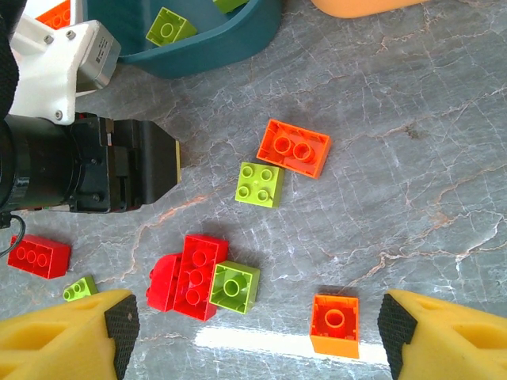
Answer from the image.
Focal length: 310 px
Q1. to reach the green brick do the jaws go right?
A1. No

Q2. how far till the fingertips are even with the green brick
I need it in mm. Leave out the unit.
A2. 119

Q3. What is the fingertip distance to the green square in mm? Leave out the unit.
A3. 152

